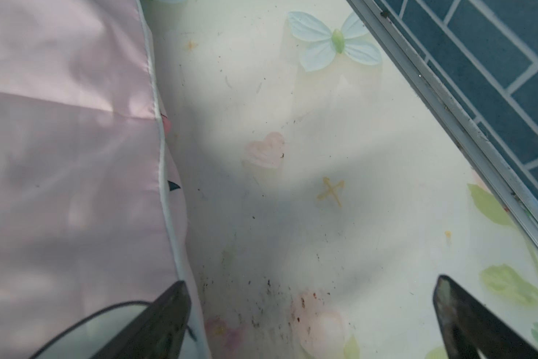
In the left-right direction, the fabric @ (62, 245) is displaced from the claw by 11 cm to the left.
